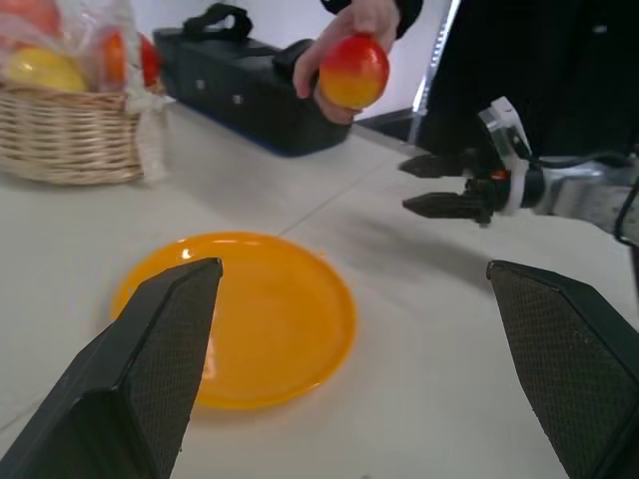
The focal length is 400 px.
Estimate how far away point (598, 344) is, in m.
0.063
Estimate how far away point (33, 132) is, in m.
0.382
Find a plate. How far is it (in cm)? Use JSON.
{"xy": [251, 319], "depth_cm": 32.9}
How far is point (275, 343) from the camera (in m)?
0.313
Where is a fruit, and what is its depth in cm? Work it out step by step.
Pixel: (351, 70)
Opposite edges: (328, 100), (380, 48)
Size in pixels = √((380 - 328)² + (100 - 48)²) = 74 px
True size ≈ 7.0 cm
Depth = focal length × true size / size in pixels = 400 × 7.0 / 74 = 37.8 cm
